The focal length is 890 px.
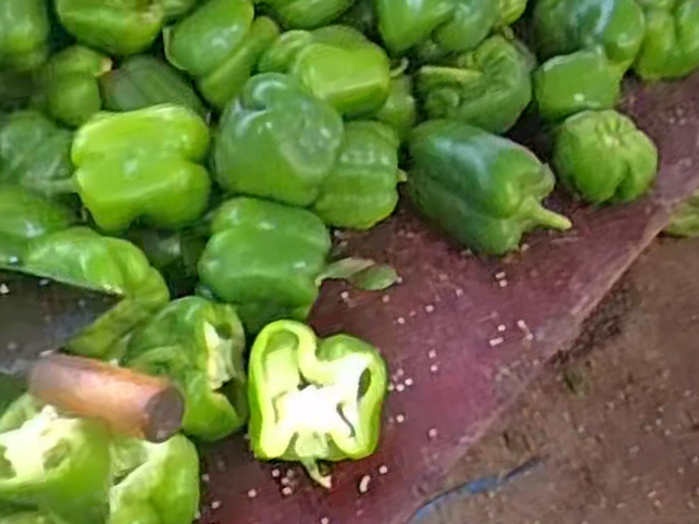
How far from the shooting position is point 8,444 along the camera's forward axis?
53.2 cm

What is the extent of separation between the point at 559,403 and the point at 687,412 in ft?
0.476

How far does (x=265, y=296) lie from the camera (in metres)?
0.622

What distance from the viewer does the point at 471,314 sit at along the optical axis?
26.93 inches

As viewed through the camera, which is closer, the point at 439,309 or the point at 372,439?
the point at 372,439

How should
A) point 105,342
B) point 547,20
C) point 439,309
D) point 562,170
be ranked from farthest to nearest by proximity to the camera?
1. point 547,20
2. point 562,170
3. point 439,309
4. point 105,342

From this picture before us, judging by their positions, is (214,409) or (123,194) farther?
(123,194)

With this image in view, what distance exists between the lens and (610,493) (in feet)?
3.006

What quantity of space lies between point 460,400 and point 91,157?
11.97 inches

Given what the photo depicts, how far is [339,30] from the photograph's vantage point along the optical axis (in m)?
0.722

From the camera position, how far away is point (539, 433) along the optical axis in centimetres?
96.3

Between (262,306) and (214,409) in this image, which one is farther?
(262,306)

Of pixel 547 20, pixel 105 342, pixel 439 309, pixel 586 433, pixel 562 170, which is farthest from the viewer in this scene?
pixel 586 433

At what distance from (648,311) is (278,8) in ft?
2.060

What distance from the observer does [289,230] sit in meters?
0.638

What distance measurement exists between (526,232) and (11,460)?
16.60 inches

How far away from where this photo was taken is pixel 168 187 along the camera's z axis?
2.061 feet

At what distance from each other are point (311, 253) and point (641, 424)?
0.516 metres

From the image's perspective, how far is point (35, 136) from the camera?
0.679 meters

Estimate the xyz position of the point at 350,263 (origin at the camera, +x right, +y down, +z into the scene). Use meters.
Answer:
(0.001, 0.001, 0.716)

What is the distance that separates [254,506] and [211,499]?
0.030 meters

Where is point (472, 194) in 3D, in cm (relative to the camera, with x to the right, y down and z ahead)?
(9.6, -5.2, 68.9)

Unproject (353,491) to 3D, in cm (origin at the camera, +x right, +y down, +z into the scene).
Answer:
(0.3, 15.0, 58.4)
